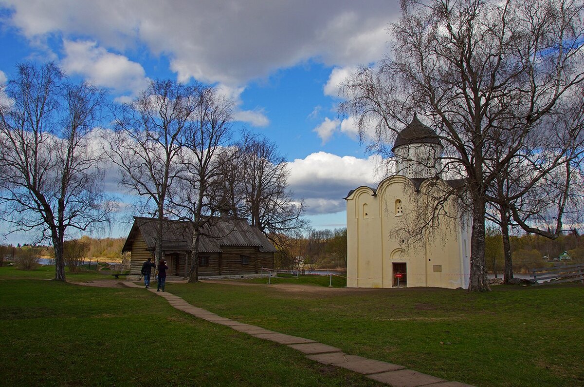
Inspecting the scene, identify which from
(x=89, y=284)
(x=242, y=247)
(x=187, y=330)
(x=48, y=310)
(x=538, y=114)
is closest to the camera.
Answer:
(x=187, y=330)

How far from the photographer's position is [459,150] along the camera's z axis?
18.4 meters

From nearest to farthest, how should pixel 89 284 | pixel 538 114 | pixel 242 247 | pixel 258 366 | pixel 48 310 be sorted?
1. pixel 258 366
2. pixel 48 310
3. pixel 538 114
4. pixel 89 284
5. pixel 242 247

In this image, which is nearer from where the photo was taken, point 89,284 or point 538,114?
point 538,114

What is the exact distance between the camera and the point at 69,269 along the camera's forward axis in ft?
144

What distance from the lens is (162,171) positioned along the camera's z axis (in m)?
27.0

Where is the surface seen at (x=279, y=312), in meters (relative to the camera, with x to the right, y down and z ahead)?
(-0.39, 3.76, 12.88)

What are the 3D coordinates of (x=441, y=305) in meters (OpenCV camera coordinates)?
(5.61, 4.20, 15.34)

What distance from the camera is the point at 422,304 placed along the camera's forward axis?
51.5 ft

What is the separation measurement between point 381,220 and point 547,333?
21654 millimetres

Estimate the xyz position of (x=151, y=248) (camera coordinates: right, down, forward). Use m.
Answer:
(-11.11, 4.32, 32.12)

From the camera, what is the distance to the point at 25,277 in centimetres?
3016

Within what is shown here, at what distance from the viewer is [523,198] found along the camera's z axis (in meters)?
18.3

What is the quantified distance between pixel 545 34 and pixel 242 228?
29.8 meters

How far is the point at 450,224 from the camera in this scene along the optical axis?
90.8 ft

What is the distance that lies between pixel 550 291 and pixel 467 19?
39.8 ft

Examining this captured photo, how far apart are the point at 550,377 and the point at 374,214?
84.0ft

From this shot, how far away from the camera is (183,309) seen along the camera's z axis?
13.0 meters

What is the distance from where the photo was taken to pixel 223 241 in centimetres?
3812

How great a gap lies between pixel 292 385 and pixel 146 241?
2932 cm

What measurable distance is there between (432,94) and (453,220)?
11.2 meters

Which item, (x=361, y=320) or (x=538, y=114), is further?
(x=538, y=114)
